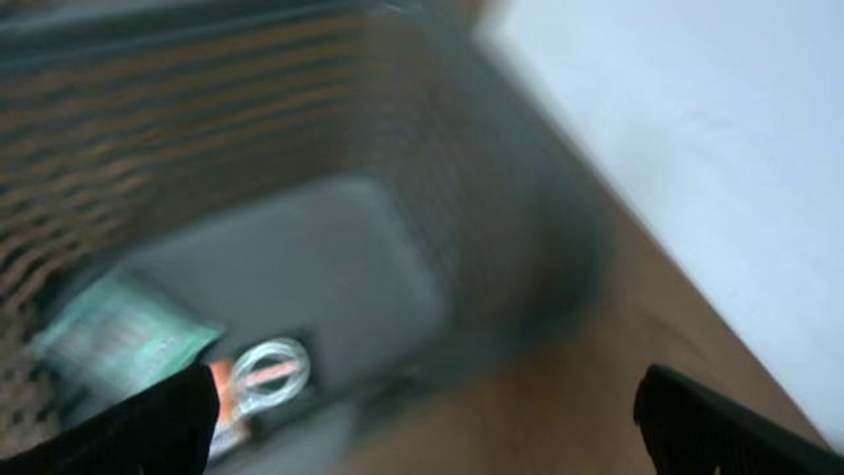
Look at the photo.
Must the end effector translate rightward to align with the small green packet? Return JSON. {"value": false}
